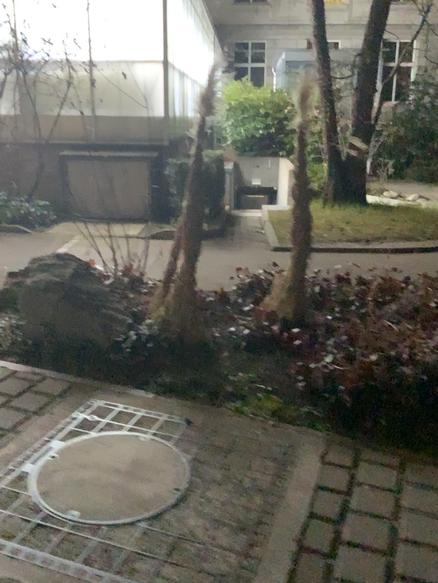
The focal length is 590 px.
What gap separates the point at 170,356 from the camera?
12.1 feet

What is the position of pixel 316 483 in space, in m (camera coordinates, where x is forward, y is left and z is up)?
(2.57, -0.42, -0.82)

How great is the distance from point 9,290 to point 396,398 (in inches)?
114

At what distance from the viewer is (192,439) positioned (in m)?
2.87

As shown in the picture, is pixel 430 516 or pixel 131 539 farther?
pixel 430 516

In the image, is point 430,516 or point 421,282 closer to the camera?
point 430,516

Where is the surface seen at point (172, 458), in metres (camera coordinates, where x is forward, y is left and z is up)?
(2.68, 0.21, -0.75)

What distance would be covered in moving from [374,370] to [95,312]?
174 centimetres

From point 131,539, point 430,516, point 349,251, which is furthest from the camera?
point 349,251

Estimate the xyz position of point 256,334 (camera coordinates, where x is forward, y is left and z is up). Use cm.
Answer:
(404, -25, -29)

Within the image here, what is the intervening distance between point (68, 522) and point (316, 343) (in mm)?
1849

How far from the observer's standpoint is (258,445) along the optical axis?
9.33 feet

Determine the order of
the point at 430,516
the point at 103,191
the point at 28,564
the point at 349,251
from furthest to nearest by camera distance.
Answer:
the point at 349,251 → the point at 103,191 → the point at 430,516 → the point at 28,564

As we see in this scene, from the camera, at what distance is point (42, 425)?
289 cm

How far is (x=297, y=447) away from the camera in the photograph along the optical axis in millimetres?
2831

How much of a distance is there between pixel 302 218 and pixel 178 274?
0.99 meters

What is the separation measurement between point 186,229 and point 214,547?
1956 millimetres

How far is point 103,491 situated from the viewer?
7.93 ft

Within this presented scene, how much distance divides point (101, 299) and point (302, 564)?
7.32 ft

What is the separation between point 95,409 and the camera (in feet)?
10.1

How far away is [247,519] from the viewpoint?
2311 mm

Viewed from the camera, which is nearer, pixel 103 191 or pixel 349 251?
pixel 103 191

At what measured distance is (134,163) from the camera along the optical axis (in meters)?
4.62
